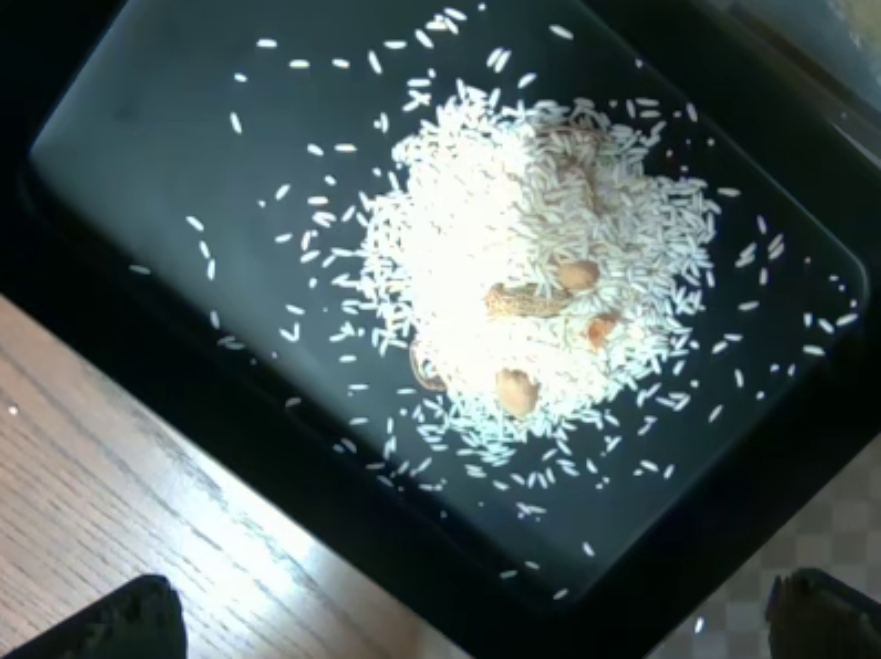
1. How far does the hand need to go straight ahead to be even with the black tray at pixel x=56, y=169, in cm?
about 17.2 cm
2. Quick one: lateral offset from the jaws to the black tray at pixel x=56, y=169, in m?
left 0.139 m
